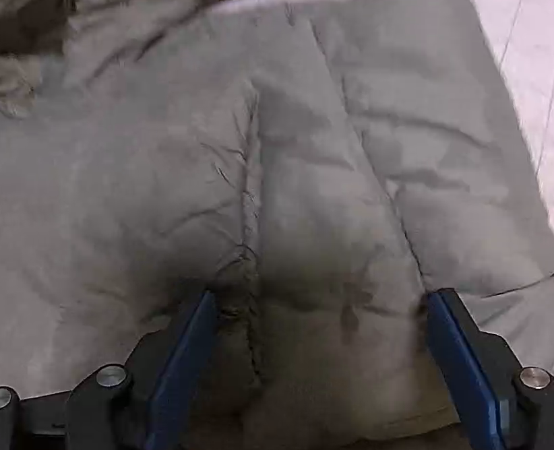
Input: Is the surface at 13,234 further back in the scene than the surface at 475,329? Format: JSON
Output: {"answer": true}
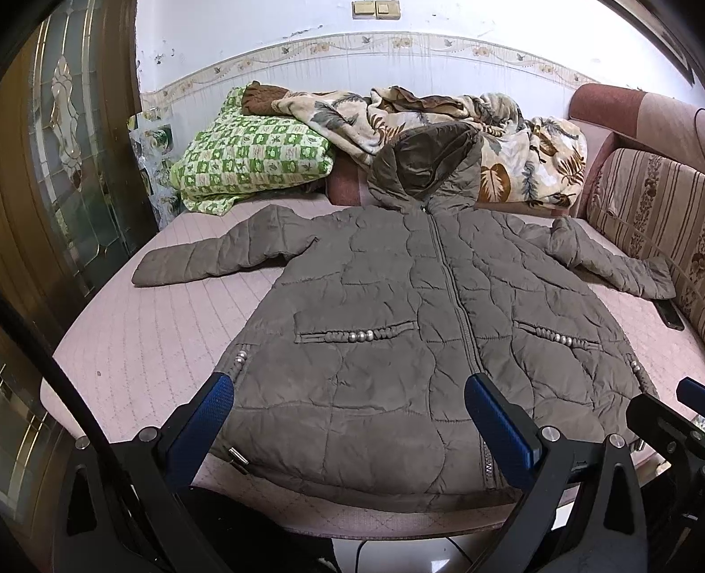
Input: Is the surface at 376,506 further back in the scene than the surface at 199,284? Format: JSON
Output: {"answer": false}
